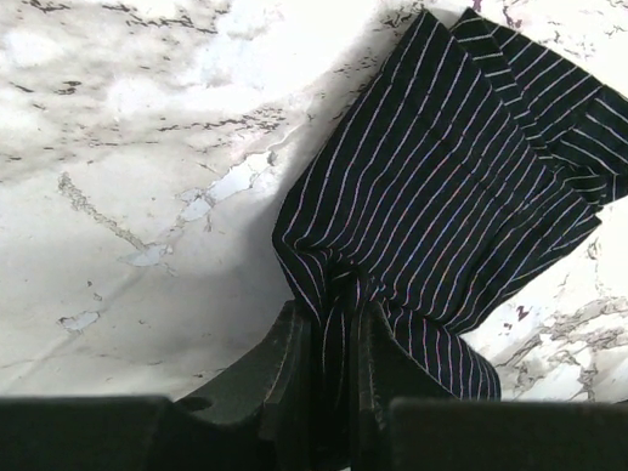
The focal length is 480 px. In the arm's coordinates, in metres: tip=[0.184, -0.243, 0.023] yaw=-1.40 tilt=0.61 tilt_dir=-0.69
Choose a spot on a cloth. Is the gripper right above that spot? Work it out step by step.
Cloth: pixel (452, 187)
Spot straight below the gripper: (320, 292)
Error right in the image ≈ 0.041 m
Error up in the image ≈ 0.034 m
Image right, in the arm's axes = (cos(yaw), sin(yaw)) = (cos(-1.40), sin(-1.40)) = (0.170, -0.985)
Image up, in the arm's axes = (-sin(yaw), cos(yaw)) = (0.985, 0.170)
Move = error right × image right + error up × image up = 0.041 × (0.170, -0.985) + 0.034 × (0.985, 0.170) = (0.040, -0.035) m
New position = tip + move = (0.184, -0.243) + (0.040, -0.035) = (0.224, -0.278) m
Length of the move = √(0.040² + (-0.035)²) = 0.053 m
Lined up (within 0.02 m)? 0.053 ≥ 0.02, so no
